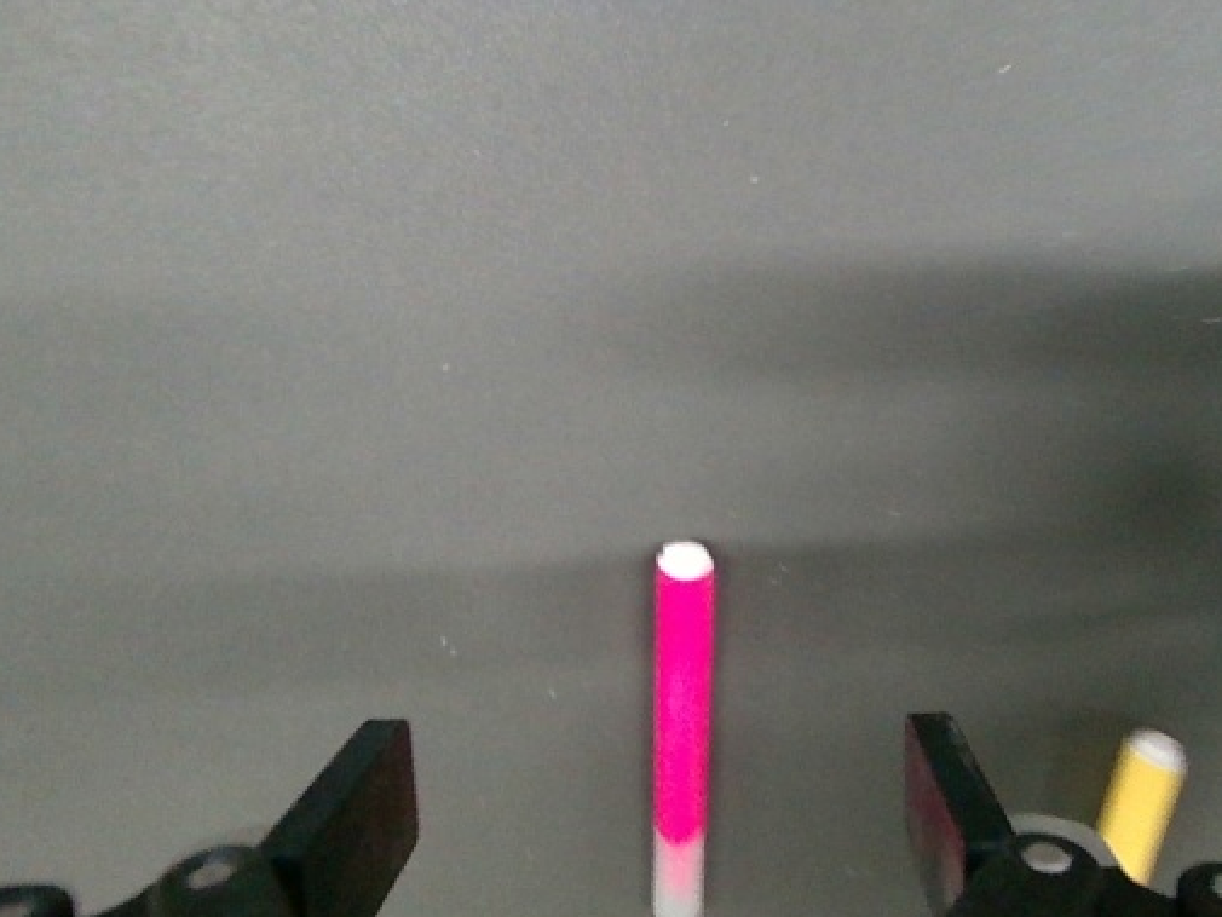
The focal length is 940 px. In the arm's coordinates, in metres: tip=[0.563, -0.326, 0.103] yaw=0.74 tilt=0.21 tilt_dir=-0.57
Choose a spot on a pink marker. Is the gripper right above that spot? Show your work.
Pink marker: pixel (683, 567)
Spot straight below the gripper: (663, 550)
Gap right in the image: about 0.005 m
Gap up in the image: about -0.003 m
Image right, in the arm's axes = (cos(yaw), sin(yaw)) = (cos(0.74), sin(0.74)) = (0.738, 0.674)
Image up, in the arm's axes = (-sin(yaw), cos(yaw)) = (-0.674, 0.738)
Move = gap right * image right + gap up * image up = 0.005 * (0.738, 0.674) + (-0.003) * (-0.674, 0.738) = (0.006, 0.001) m
New position = tip + move = (0.563, -0.326) + (0.006, 0.001) = (0.569, -0.325) m
Distance to move = sqrt(0.006^2 + 0.001^2) = 0.006 m
Lined up (within 0.02 m)? 0.006 < 0.02, so yes
